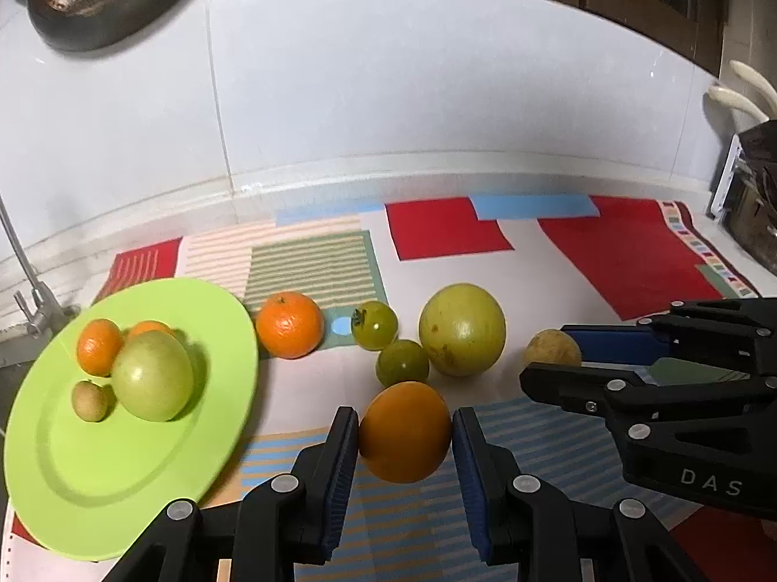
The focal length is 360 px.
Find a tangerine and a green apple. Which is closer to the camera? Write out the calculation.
Tangerine: pixel (290, 325), depth ≈ 19.7 cm
Green apple: pixel (153, 376), depth ≈ 14.8 cm
Depths: 14.8 < 19.7
Answer: green apple
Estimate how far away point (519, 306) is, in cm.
25.1
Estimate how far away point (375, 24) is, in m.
0.231
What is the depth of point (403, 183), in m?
0.334
